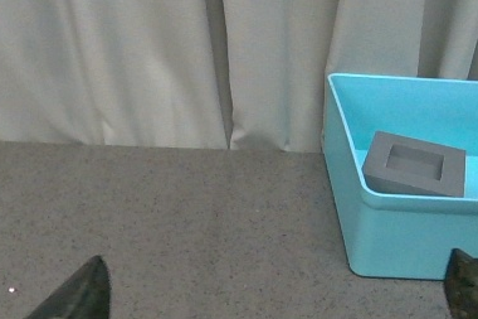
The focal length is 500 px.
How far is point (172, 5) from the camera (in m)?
0.551
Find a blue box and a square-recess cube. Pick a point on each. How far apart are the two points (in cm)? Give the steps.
Blue box: at (398, 235), depth ≈ 42.7 cm
Square-recess cube: at (401, 165), depth ≈ 48.9 cm
Gap in the image plane ≈ 6.5 cm
Depth gap = 48.9 − 42.7 = 6.2 cm
Total distance = √(gap in the image plane² + depth gap²) = √(6.5² + 6.2²) = 9.0 cm
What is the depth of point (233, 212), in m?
0.545
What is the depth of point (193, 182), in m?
0.591
